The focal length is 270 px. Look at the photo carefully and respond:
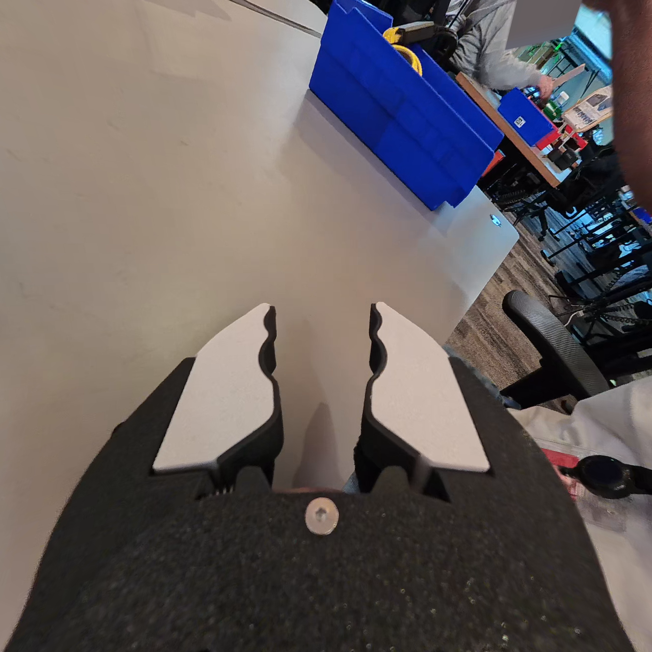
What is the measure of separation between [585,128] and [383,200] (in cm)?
238.8

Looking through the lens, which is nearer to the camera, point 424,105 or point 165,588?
point 165,588

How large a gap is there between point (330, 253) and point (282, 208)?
6.0 cm

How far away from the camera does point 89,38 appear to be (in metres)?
0.229

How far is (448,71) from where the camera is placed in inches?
63.28

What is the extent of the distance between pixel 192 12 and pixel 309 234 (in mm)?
352

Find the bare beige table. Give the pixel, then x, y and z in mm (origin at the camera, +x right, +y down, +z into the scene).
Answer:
[141, 176], at (-129, -104, 191)

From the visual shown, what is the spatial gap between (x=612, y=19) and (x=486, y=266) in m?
0.260

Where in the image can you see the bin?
[405, 116]

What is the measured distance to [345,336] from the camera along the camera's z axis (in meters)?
0.216

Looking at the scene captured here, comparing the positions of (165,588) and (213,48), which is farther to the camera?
(213,48)

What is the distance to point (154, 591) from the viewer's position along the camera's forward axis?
41 millimetres

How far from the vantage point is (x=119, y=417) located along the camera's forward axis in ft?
0.409

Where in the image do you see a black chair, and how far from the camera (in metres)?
(550, 345), 0.397 metres

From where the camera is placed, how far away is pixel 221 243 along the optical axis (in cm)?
19.9

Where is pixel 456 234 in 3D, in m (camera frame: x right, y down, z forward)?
(0.205, -0.144, 0.431)

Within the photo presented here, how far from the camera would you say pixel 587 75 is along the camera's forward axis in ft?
12.317

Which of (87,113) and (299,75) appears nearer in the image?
(87,113)

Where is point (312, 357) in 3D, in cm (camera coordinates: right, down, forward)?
(-0.9, 2.2, 19.2)

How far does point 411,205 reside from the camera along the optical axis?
39.9 centimetres

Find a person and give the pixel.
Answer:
(494,46)
